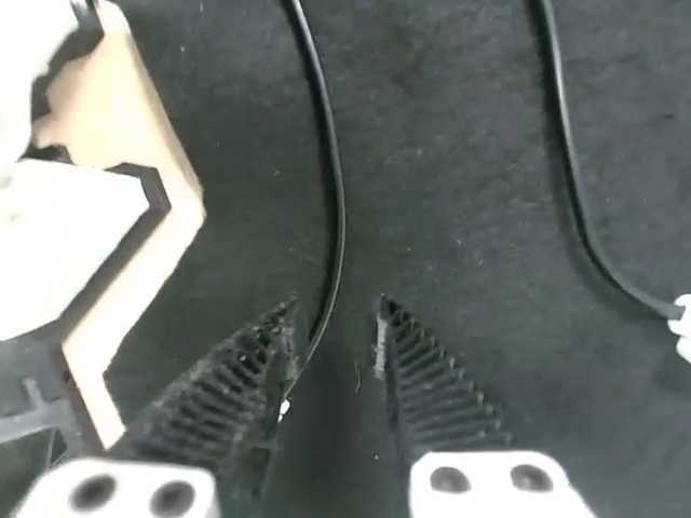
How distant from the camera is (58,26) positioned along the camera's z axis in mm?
138

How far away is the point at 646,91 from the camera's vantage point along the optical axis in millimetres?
146

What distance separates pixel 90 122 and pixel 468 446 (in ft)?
0.452

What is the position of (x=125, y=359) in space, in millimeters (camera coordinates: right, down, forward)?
(-67, 33, 155)

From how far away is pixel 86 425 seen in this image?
0.158 meters

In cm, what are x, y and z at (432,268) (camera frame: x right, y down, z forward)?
(2.9, 0.4, 15.2)

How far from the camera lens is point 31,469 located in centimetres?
15.9

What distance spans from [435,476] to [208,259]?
9.8 cm

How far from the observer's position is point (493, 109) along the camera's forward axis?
0.482ft

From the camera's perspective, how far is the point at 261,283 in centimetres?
15.2

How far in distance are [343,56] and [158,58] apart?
0.179ft

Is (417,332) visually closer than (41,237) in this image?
Yes

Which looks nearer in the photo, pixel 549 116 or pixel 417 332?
pixel 417 332

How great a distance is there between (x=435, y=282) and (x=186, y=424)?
0.088 metres

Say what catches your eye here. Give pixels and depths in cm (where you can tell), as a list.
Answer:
- tan board (124,113): 14.8 cm
- black cable (340,206)

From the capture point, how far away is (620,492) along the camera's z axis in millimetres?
159

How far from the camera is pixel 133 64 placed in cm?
14.6
